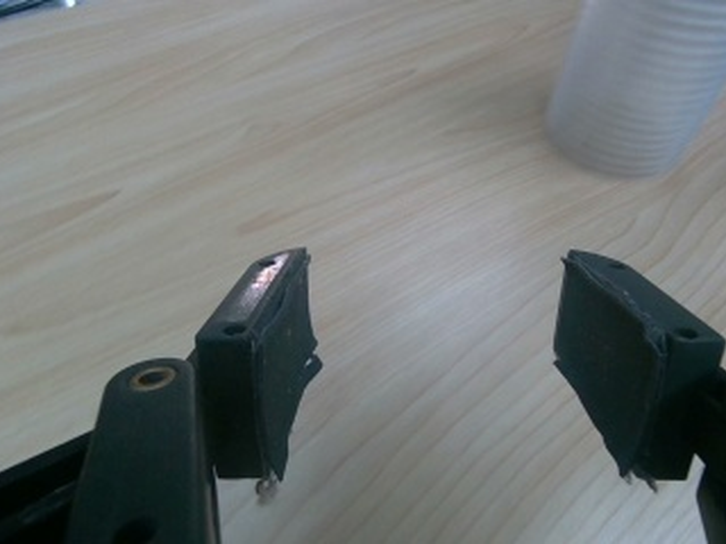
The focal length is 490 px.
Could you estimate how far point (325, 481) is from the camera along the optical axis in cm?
15.1

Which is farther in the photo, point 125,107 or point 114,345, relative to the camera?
point 125,107

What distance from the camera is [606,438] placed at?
8.7cm

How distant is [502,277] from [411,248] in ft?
0.13

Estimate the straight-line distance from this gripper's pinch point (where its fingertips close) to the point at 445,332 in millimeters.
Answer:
73

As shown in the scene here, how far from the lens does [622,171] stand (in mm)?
231

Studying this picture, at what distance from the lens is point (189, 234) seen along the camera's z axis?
21.4cm

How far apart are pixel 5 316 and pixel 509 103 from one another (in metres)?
0.26

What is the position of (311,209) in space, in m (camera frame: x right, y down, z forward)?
(-0.022, -0.028, 0.222)

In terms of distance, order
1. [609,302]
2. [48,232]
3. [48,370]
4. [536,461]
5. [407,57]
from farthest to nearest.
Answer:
[407,57]
[48,232]
[48,370]
[536,461]
[609,302]

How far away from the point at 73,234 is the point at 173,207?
1.62 inches

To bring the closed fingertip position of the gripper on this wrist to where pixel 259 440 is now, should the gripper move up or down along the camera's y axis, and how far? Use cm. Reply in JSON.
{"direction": "down", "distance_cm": 1.8}

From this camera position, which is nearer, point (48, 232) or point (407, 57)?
point (48, 232)

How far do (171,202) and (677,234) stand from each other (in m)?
0.23

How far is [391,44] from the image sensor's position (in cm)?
31.1

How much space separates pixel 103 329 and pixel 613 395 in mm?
172

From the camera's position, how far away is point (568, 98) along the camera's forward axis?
0.23 m

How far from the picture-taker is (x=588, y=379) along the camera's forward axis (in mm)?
94

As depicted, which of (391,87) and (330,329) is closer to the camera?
(330,329)

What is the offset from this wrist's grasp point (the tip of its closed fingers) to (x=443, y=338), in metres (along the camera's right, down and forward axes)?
(0.014, 0.017, 0.068)

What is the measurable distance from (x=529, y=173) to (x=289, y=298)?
0.601 ft

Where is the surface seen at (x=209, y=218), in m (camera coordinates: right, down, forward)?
(-0.067, -0.023, 0.219)

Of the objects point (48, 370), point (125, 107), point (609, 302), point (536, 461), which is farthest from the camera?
point (125, 107)

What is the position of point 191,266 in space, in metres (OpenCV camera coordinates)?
(-0.069, -0.002, 0.203)

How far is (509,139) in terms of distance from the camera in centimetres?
25.3

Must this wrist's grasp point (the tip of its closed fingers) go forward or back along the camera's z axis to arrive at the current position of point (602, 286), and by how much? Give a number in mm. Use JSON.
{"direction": "back", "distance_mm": 25}

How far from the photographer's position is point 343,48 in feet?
1.01
